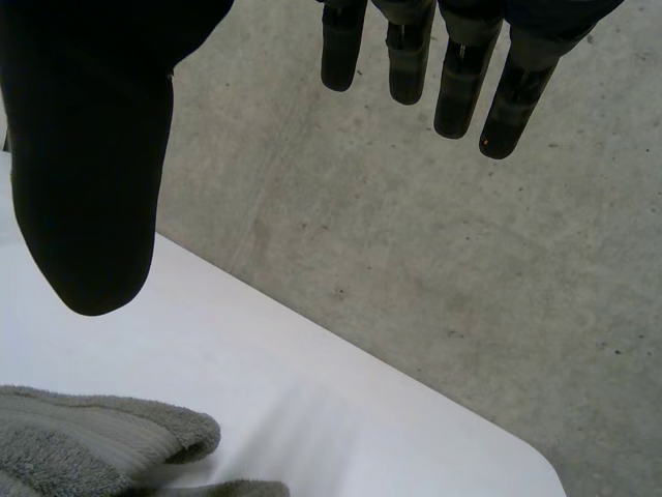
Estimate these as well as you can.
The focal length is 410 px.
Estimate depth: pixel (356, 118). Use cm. 67.8 cm
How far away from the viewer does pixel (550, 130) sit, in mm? 609 mm
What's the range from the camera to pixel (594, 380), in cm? 64.9 cm
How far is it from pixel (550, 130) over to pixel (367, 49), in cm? 31.1 cm
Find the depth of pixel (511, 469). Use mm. 599 mm
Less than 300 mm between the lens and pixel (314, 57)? no
